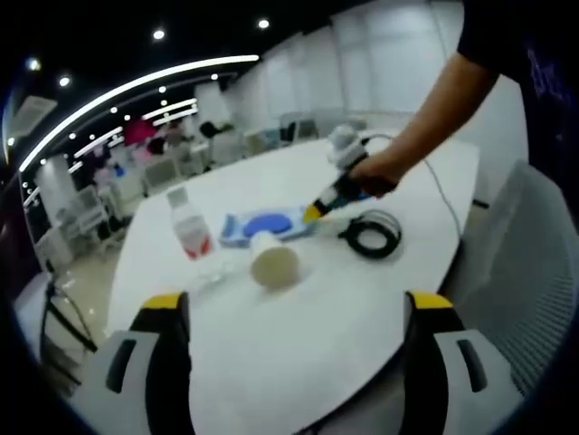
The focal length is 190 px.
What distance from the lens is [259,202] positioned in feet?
1.903

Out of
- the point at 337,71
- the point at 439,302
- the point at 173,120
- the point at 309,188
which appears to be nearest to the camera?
the point at 439,302

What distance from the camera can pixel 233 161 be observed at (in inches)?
97.78

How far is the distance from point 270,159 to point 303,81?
2913 mm

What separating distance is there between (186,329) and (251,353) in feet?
0.527

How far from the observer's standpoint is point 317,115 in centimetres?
154.9

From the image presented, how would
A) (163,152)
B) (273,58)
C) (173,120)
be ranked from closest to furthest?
(163,152) → (273,58) → (173,120)

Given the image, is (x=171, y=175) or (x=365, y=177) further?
(x=171, y=175)

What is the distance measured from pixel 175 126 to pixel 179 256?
19.812 ft

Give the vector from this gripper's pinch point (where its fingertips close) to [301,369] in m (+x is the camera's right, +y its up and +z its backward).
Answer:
(0.010, -0.129, -0.045)

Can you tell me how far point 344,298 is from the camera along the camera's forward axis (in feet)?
0.827

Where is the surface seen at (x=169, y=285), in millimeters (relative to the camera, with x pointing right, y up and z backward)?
(-255, -143, -309)

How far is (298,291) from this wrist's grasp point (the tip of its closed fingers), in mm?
168

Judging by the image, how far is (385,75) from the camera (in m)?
1.799

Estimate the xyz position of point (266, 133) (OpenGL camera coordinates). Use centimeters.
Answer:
(-47.9, 132.2, -295.9)

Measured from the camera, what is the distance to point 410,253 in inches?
11.81

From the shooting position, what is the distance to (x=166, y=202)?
74.1 cm

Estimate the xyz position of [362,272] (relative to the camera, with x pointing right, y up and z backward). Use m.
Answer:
(0.108, -0.094, -0.289)

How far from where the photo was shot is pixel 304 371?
16.7 centimetres

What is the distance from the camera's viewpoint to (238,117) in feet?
16.599

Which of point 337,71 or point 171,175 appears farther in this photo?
point 337,71

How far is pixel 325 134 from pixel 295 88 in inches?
97.24

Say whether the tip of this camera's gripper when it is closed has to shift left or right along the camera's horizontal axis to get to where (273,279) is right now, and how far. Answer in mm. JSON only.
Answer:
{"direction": "left", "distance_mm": 31}

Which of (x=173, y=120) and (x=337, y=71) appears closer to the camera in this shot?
(x=337, y=71)

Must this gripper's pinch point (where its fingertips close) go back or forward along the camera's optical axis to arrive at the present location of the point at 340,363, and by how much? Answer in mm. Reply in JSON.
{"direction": "forward", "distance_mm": 44}

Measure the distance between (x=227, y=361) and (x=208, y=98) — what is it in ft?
21.141

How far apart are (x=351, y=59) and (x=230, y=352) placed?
3.196 m
